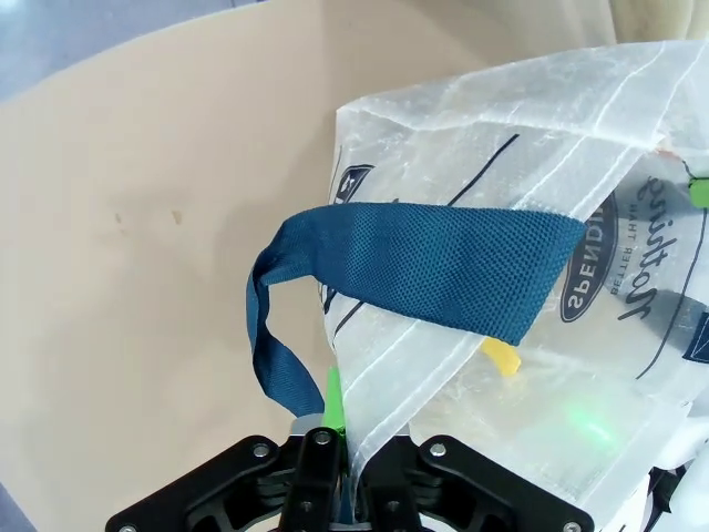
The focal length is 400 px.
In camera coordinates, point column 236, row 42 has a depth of 27.0 cm.
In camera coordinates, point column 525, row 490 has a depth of 8.2 cm.
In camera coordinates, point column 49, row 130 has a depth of 22.8 cm.
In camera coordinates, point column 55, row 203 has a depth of 23.6 cm.
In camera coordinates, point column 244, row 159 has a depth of 28.7 cm.
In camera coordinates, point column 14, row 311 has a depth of 23.3 cm.
